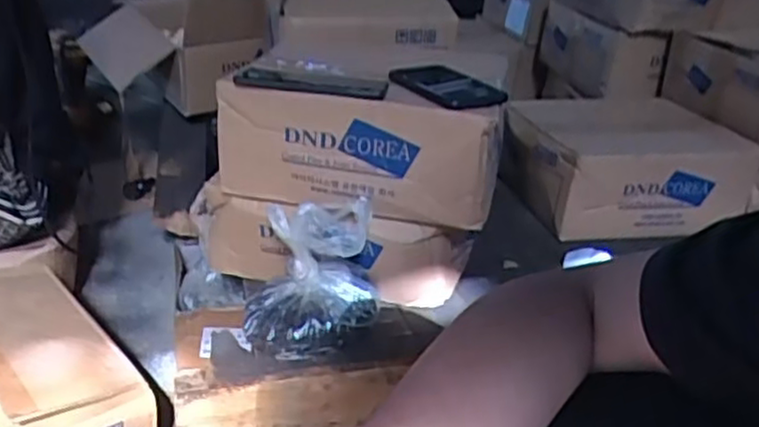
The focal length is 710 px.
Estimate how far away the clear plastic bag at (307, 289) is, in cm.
77.5
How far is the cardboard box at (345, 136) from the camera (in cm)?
84.3
